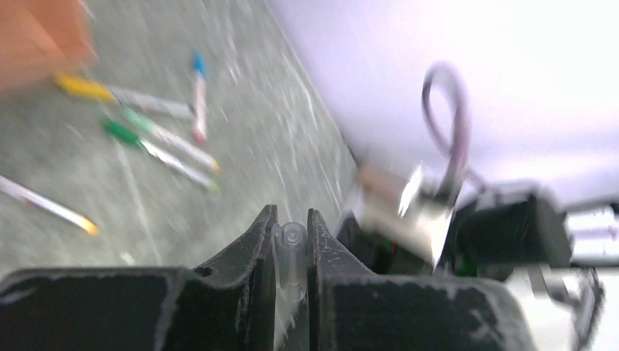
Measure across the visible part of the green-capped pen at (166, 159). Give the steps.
True size ≈ 14.8 cm
Opposite edges: (103, 122), (219, 191)
Size in pixels = √((219 − 103)² + (191 − 122)²) = 135 px
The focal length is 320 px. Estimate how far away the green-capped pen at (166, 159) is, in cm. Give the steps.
Distance from the camera = focal length × true size / size in pixels = 320 × 14.8 / 135 = 35.1 cm
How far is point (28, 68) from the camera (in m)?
0.277
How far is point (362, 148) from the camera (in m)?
0.777
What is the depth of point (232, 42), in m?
0.496
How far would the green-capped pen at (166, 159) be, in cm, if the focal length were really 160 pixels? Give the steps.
Distance from the camera = focal length × true size / size in pixels = 160 × 14.8 / 135 = 17.5 cm
